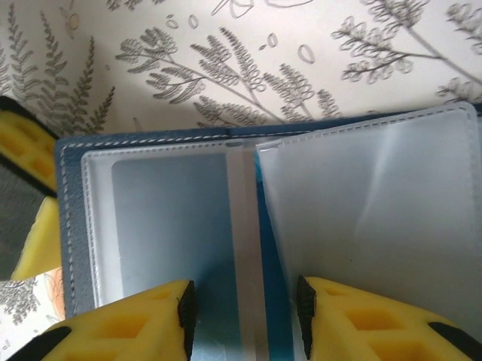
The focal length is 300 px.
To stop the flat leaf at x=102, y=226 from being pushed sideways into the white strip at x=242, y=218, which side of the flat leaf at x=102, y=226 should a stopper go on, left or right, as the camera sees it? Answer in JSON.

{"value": "right"}

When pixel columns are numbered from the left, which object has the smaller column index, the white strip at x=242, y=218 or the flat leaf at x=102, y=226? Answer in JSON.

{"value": "the flat leaf"}

